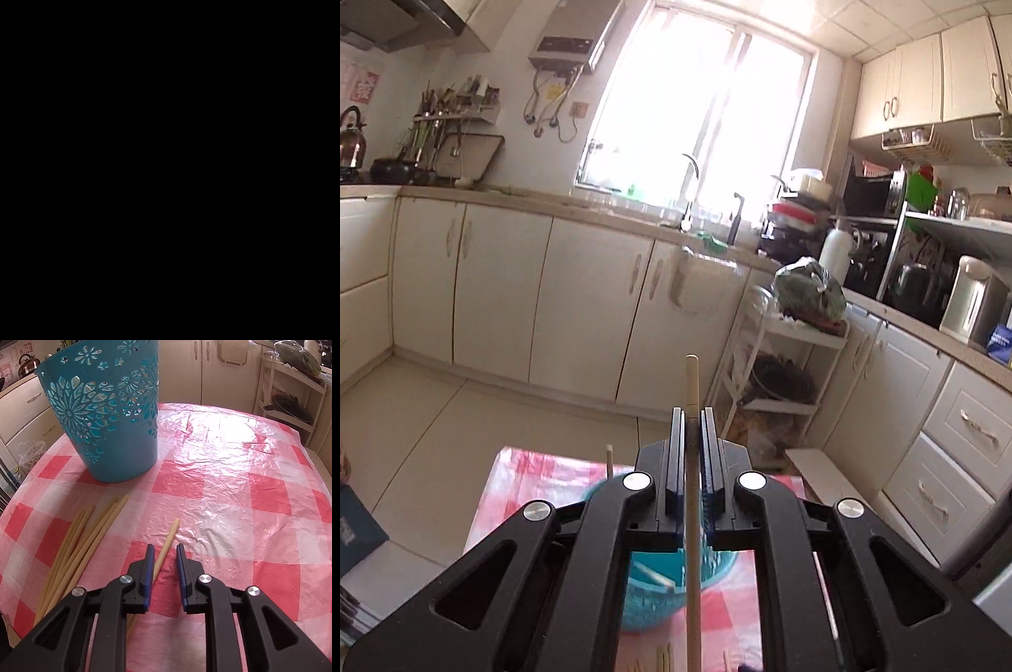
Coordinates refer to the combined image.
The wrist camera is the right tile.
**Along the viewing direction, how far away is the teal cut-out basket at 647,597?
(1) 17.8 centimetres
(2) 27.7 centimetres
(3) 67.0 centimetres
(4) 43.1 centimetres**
1

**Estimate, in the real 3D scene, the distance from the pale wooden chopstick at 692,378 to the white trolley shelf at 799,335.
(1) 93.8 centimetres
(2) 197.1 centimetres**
1

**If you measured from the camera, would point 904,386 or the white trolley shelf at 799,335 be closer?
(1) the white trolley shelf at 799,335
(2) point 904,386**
2

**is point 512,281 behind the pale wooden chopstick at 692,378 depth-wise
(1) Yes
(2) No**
1

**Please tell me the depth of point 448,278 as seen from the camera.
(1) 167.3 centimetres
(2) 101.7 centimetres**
2

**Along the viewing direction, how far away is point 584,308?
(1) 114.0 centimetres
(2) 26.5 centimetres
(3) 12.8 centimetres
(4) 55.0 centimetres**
1

